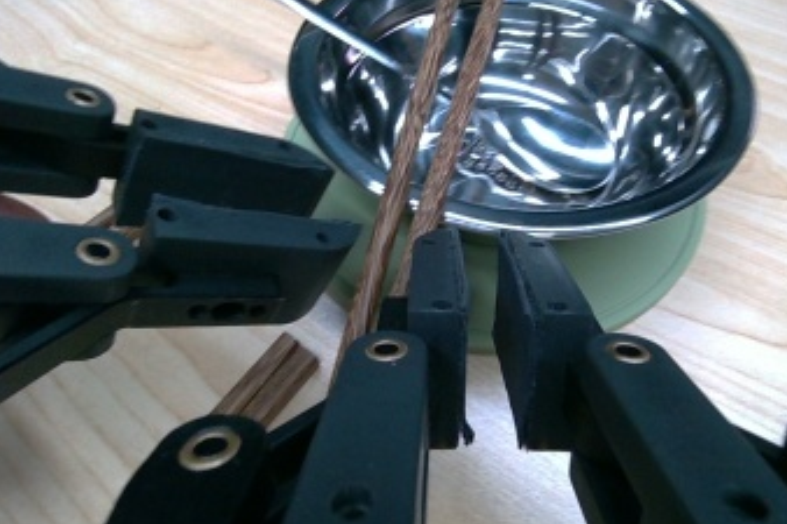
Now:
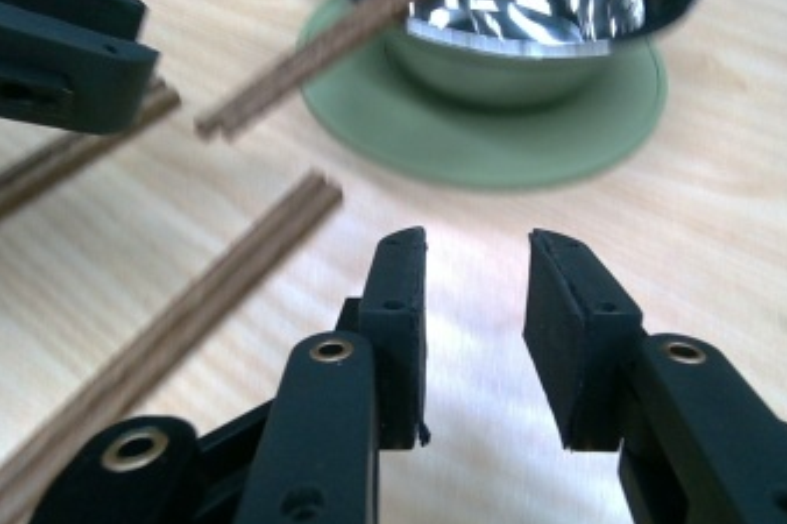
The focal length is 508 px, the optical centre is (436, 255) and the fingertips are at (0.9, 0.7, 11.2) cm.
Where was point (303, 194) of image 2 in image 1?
[281, 355]
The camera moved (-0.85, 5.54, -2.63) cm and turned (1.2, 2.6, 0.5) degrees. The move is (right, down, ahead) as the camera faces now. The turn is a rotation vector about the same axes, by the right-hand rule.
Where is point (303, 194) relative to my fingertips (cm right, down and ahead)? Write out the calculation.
In image 1: (281, 355)
Lens distortion: small
Corrected for the turn = (281, 355) rotated by (-1.2, -2.6, -0.5) degrees = (256, 369)
Parallax in y = 369 - 194 = 175 px
Pixels from centre = 369 - 255 = 114 px
Depth = (focal length × move down - pixels from centre × move ahead) / parallax = (508 × 5.54 - 114 × (-2.63)) / 175 = (2814.32 - (-299.82)) / 175 = 3114.14 / 175 = 17.8 cm
Right of the camera = (x - centre x) × depth / focal length = (303 - 436) × 17.8 / 508 = -4.7 cm
Down from the camera = (y - centre y) × depth / focal length = (194 - 255) × 17.8 / 508 = -2.1 cm
Offset = (right, down, depth) - fingertips = (-4.7, -2.1, 17.8) - (0.9, 0.7, 11.2) = (-5.6, -2.8, 6.6) cm
Would closing now pinch that exact spot? no
